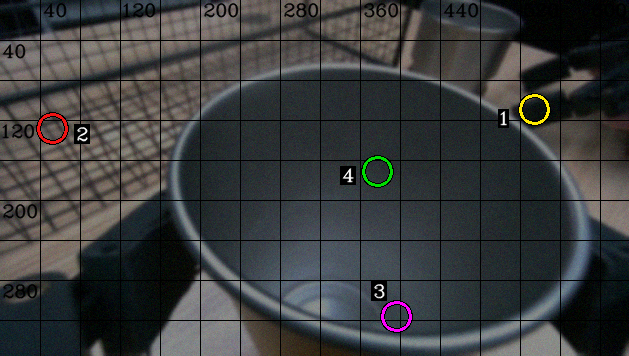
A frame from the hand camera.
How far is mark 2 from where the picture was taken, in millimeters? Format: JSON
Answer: {"answer_mm": 243}
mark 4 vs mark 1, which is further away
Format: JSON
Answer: {"answer": "mark 1"}
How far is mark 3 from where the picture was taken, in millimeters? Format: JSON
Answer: {"answer_mm": 117}
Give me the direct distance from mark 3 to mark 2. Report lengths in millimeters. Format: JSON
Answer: {"answer_mm": 276}
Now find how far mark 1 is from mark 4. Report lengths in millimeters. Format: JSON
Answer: {"answer_mm": 227}
